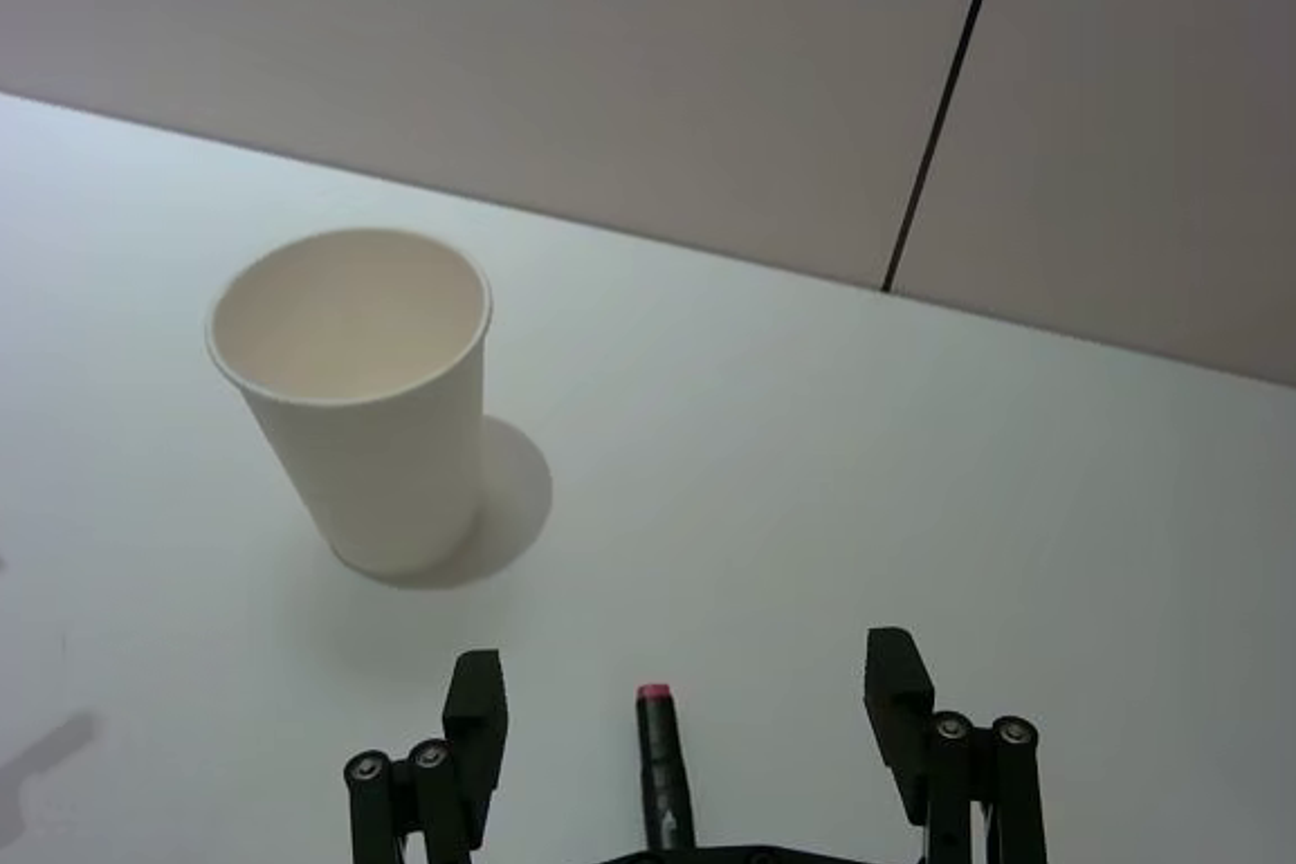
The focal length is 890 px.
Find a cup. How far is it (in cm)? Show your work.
Location: (347, 337)
Endpoints: (300, 241), (473, 517)
Apparent size = √((473 - 300)² + (517 - 241)²) = 326 px
Actual size ≈ 12.3 cm
Depth = focal length × actual size / apparent size = 890 × 12.3 / 326 = 33.6 cm
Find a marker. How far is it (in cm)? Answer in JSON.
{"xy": [661, 759], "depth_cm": 29.7}
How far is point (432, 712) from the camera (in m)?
0.315
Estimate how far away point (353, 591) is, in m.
0.346
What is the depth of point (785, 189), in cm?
46.7
